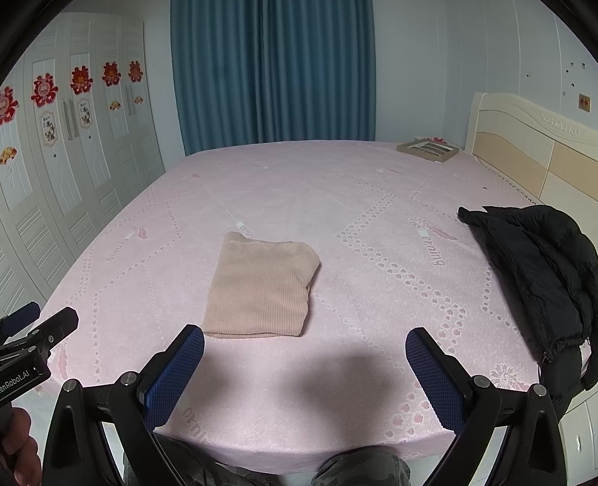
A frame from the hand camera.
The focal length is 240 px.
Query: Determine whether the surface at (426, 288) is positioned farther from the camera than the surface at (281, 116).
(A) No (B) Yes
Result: A
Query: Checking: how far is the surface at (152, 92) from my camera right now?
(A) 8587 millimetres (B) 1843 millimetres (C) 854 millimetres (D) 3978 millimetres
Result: B
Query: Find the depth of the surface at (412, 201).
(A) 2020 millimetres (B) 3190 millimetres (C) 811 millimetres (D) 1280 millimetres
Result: C
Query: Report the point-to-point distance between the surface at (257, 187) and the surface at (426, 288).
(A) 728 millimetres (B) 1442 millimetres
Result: A
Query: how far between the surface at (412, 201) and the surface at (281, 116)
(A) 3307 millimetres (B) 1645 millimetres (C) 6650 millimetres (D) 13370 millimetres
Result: B
